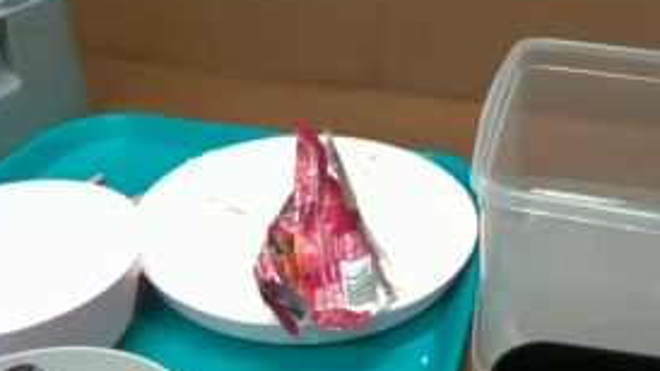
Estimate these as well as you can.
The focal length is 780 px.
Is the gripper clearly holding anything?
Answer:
No, nothing that can be seen.
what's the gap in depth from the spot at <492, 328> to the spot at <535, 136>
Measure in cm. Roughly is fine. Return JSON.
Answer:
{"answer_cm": 13}
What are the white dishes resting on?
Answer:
They are resting on a teal tray.
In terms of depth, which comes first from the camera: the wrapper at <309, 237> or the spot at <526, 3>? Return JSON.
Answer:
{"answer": "wrapper at <309, 237>"}
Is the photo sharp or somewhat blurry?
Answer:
The photo is somewhat blurry and low in detail.
